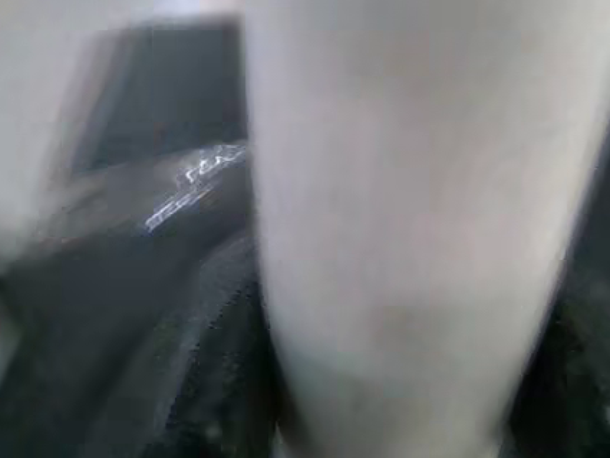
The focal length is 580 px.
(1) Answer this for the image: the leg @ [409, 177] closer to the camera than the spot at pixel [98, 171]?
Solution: Yes
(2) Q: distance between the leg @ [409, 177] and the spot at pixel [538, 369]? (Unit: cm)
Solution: About 3.4 cm
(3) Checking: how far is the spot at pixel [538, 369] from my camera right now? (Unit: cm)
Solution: About 6.9 cm
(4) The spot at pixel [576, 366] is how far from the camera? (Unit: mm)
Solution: About 63 mm
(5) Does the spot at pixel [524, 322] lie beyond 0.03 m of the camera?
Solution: Yes
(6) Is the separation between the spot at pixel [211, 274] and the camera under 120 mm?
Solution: Yes
